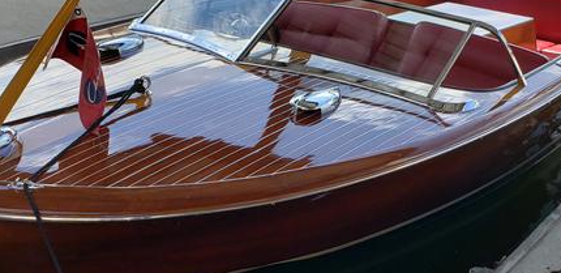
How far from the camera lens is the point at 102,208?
315 cm

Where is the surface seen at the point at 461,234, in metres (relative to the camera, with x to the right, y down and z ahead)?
(1.09, 0.59, 4.69)

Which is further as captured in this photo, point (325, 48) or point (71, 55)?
point (325, 48)

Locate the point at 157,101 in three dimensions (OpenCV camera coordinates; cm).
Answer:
(-61, -18, 395)

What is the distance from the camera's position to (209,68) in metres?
4.36

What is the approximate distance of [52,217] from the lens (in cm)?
311

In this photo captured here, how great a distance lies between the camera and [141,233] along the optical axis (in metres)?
3.22

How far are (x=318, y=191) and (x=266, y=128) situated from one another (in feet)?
1.58

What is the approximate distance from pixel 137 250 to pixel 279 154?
2.49ft

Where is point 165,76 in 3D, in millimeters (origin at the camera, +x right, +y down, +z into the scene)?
(-616, -321, 4238)

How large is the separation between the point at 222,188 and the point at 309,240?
576 mm

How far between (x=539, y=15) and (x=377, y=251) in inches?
159

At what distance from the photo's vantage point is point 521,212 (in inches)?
202

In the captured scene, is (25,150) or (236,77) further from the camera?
(236,77)

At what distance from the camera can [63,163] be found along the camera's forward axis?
3.35 metres

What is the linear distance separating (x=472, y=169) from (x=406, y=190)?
22.6 inches

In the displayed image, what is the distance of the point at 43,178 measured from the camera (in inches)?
128

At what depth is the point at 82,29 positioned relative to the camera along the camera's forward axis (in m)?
3.51

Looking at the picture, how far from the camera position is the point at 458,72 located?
4.56 m

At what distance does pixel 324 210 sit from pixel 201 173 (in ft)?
1.95
